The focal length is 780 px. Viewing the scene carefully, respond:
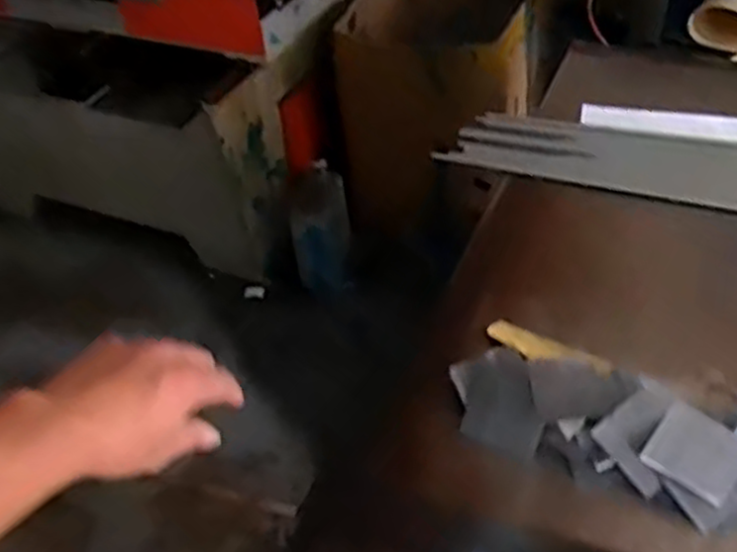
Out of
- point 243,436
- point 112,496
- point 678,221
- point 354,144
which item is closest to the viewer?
point 678,221

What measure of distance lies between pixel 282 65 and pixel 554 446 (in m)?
1.23

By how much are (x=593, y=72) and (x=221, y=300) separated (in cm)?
109.2

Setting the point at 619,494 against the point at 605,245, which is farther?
the point at 605,245

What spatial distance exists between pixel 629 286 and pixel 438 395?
10.58 inches

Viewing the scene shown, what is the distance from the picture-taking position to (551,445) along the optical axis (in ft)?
2.22

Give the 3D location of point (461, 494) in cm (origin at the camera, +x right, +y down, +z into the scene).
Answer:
(7.7, 18.2, 65.4)

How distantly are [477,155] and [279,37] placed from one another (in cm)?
73.3

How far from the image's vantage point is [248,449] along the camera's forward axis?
5.729ft

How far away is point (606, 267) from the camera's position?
854 millimetres

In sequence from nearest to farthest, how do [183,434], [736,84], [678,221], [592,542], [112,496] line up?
[183,434]
[592,542]
[678,221]
[736,84]
[112,496]

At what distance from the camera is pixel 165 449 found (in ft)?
1.61

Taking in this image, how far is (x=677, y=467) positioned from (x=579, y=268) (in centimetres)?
27.2

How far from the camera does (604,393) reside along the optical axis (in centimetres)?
68.1

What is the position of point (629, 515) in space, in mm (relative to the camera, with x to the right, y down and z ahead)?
(212, 195, 636)

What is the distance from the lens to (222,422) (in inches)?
67.10

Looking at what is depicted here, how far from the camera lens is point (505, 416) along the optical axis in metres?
0.69

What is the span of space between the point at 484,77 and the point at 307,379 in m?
0.79

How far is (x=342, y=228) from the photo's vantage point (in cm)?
186.6

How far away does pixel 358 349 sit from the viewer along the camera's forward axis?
6.235ft

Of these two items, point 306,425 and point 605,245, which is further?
point 306,425

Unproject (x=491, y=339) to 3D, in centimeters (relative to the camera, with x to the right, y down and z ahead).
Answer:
(12.5, 6.5, 79.1)

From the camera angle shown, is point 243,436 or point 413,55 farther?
point 413,55
